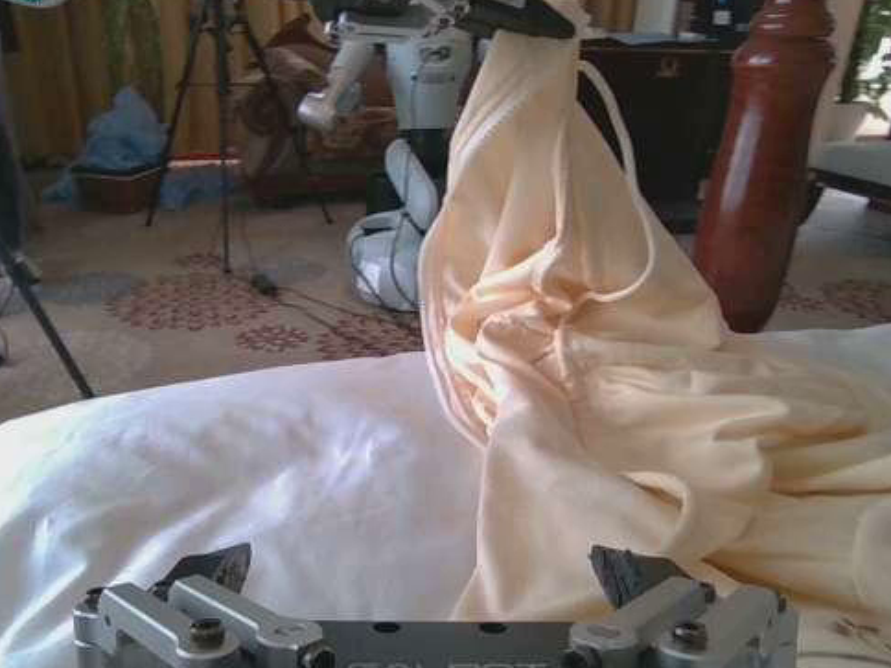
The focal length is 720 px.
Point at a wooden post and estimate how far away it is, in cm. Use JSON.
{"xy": [783, 65], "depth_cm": 66.4}
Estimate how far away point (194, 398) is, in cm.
49.1
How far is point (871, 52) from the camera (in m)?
4.465
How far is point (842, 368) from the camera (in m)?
0.536
